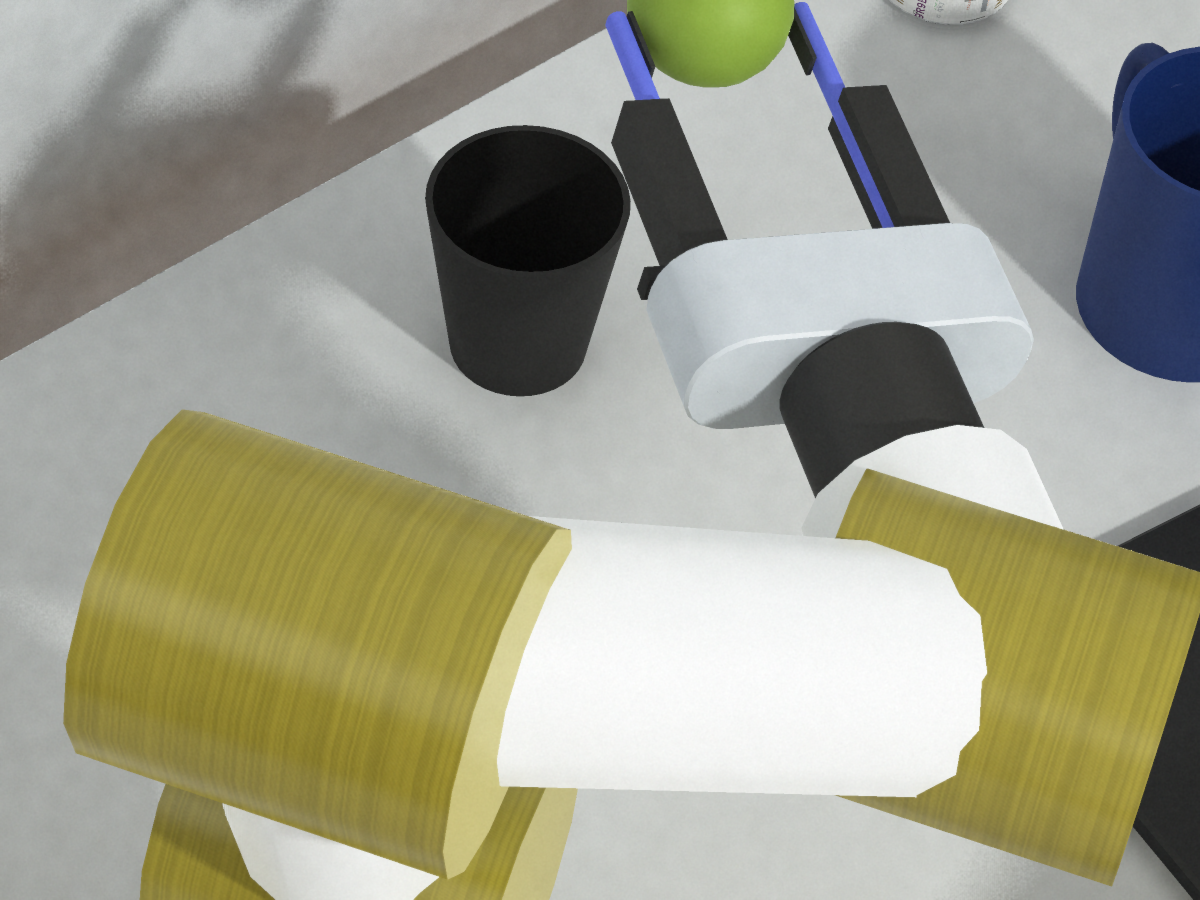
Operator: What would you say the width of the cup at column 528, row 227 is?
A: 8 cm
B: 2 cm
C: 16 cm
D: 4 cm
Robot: A: 8 cm
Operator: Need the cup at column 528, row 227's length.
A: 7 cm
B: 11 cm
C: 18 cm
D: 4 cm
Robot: B: 11 cm
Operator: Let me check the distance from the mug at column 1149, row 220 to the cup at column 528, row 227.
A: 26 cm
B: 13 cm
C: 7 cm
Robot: A: 26 cm
